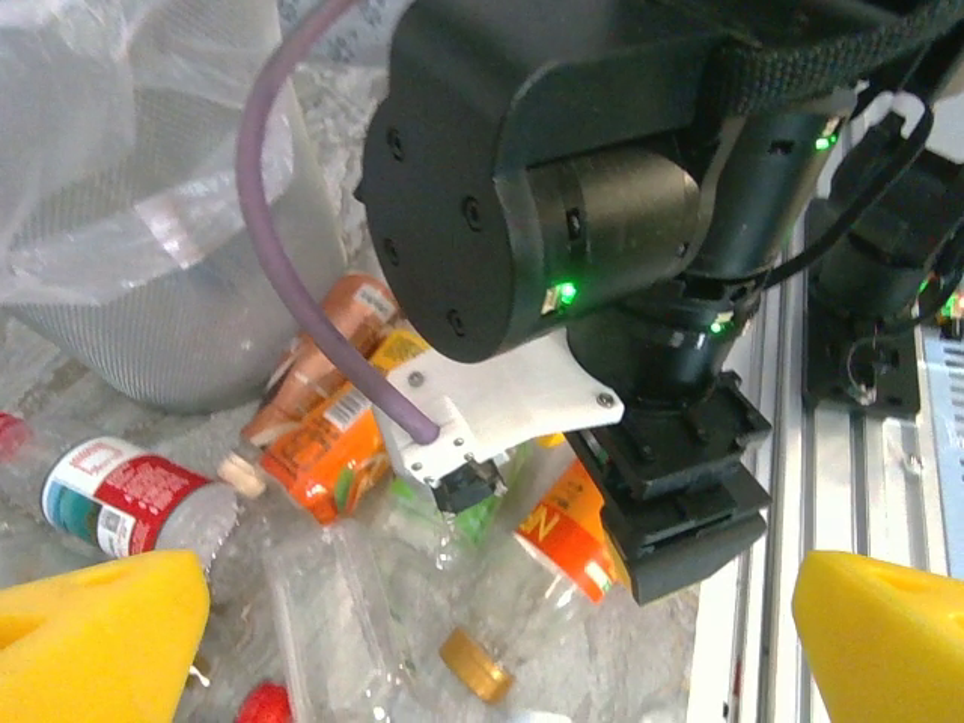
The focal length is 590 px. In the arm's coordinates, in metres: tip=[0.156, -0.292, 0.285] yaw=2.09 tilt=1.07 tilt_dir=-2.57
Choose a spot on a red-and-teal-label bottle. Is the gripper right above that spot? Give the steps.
Red-and-teal-label bottle: at (113, 497)
Going straight down, the gripper lands at: (553, 720)
Gap right in the picture ≈ -0.242 m
Gap up in the picture ≈ 0.105 m
Picture right, in the arm's axes = (cos(yaw), sin(yaw)) = (cos(2.09), sin(2.09)) = (-0.496, 0.868)
Picture up, in the arm's axes = (-sin(yaw), cos(yaw)) = (-0.868, -0.496)
Move = gap right × picture right + gap up × picture up = -0.242 × (-0.496, 0.868) + 0.105 × (-0.868, -0.496) = (0.029, -0.262) m
New position = tip + move = (0.156, -0.292) + (0.029, -0.262) = (0.185, -0.554) m
Distance to move = √(0.029² + (-0.262)²) = 0.264 m
Lined up (within 0.02 m)? 0.264 ≥ 0.02, so no
